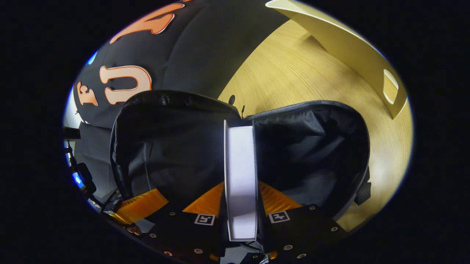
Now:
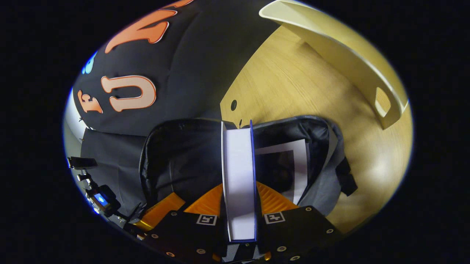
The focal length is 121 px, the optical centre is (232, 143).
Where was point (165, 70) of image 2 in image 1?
[163, 62]
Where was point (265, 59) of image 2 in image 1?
[267, 54]
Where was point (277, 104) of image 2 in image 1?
[280, 96]
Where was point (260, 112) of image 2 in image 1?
[261, 106]
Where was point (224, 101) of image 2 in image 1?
[222, 96]
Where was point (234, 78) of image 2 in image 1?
[233, 73]
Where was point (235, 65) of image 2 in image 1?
[235, 60]
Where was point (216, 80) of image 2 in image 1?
[215, 74]
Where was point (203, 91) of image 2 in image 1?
[201, 85]
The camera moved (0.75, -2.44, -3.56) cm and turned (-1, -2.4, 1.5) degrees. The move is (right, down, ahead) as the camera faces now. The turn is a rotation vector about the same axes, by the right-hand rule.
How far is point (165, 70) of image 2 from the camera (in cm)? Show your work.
Same point in image 1: (163, 62)
Lens distortion: too large to triangulate
Depth by eye ~ 35.0 cm
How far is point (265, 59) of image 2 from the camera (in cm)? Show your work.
Same point in image 1: (267, 54)
Lens distortion: too large to triangulate
Depth by eye ~ 32.7 cm
